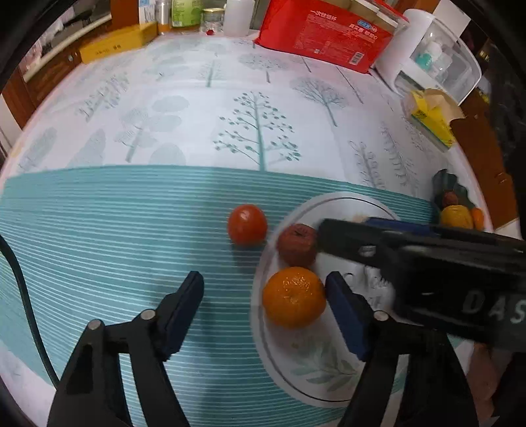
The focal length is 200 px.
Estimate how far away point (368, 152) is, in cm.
21.6
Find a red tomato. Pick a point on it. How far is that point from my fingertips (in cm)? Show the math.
Where the fingertips would meet: at (261, 275), depth ≈ 13.1 cm
Red tomato: at (247, 221), depth ≈ 12.8 cm
Forward = object depth − fingertip depth = 12.8 − 13.1 = -0.3 cm
Right of the fingertips ≈ -0.9 cm
Down from the fingertips ≈ -3.5 cm
Distance = √(forward² + right² + down²) = √((-0.3)² + (-0.9)² + (-3.5)²) = 3.6 cm
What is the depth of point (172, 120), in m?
0.176
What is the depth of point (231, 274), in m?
0.136
